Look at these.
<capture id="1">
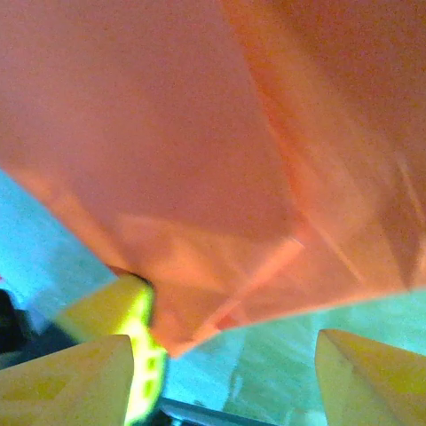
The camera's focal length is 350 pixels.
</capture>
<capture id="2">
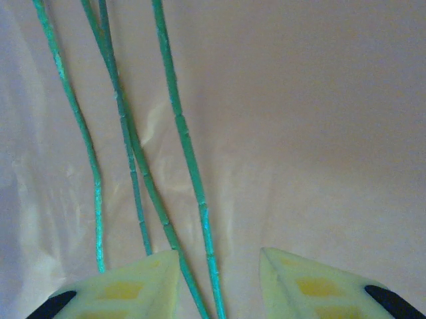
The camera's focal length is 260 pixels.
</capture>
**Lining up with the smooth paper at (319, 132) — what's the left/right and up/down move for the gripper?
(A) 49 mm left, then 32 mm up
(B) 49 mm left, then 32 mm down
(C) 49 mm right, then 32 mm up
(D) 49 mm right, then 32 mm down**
C

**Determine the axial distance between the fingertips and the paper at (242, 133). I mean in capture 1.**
24 mm

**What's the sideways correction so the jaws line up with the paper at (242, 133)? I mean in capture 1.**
5 mm right

